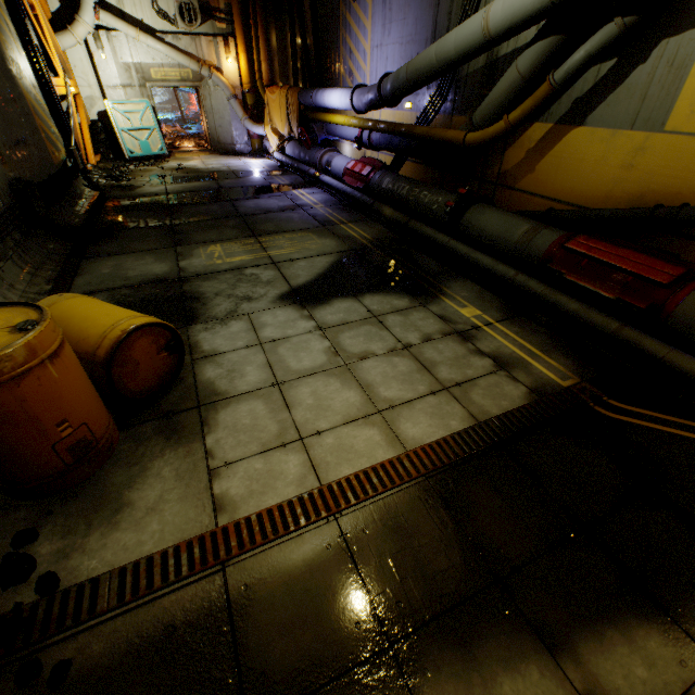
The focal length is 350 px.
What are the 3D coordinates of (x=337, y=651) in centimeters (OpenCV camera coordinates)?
(-5, 160, 183)

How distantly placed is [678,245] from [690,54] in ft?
6.96

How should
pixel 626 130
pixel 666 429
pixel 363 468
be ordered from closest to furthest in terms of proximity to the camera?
1. pixel 363 468
2. pixel 666 429
3. pixel 626 130

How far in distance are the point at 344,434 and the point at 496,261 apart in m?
3.80

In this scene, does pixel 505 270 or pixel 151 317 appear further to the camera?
pixel 505 270

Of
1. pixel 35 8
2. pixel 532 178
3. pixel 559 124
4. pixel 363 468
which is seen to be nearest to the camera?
pixel 363 468

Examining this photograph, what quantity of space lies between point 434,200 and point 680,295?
429 centimetres

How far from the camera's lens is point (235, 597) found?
2.02 metres

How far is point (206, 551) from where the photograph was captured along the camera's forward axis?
7.26 ft

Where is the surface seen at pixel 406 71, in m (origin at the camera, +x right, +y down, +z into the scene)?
(1.12, -5.21, 6.55)

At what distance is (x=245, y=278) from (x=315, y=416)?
3.14 meters

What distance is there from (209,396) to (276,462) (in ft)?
3.47

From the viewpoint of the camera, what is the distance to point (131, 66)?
13.3 m

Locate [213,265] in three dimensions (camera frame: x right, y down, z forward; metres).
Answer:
(-2.26, -1.38, 5.84)

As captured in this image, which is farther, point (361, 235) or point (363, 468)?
point (361, 235)

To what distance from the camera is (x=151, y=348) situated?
312cm

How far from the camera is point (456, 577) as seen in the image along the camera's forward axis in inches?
83.2

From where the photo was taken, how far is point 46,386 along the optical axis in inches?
86.4

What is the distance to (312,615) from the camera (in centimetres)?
196

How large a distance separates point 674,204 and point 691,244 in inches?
21.6

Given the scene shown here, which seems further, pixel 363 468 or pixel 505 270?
pixel 505 270

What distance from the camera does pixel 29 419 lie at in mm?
2170

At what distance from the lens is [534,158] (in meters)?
5.94
